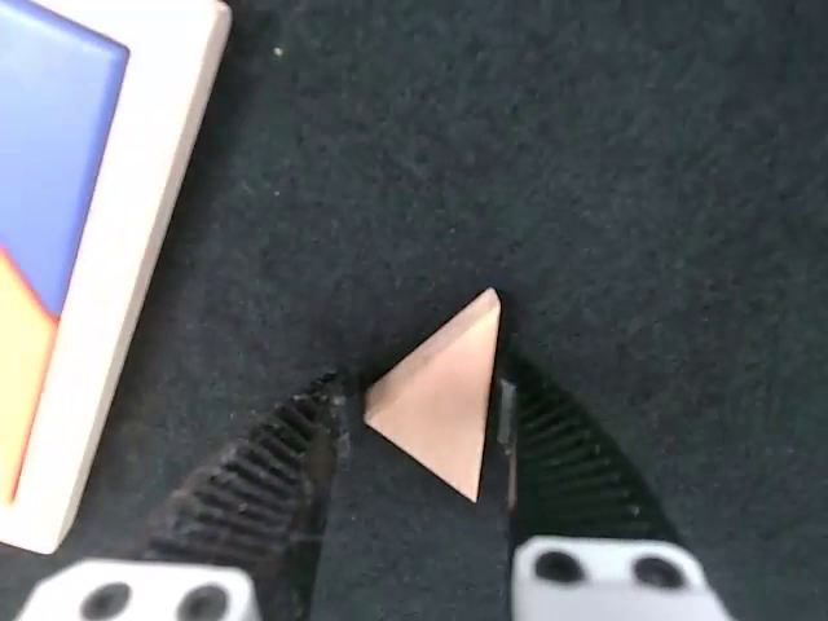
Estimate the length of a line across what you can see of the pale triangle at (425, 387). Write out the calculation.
Physical size ≈ 2.4 cm
Edge pixels: (377, 382), (487, 395)
Apparent size = √((487 − 377)² + (395 − 382)²) = 111 px
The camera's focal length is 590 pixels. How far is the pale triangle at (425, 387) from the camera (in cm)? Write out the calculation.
Distance = focal length × physical size / apparent size = 590 × 2.4 / 111 = 12.8 cm
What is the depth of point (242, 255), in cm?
11.7
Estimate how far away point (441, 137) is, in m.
0.11
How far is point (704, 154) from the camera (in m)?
0.11
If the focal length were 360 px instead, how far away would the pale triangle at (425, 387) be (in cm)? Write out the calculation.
Distance = focal length × physical size / apparent size = 360 × 2.4 / 111 = 7.8 cm
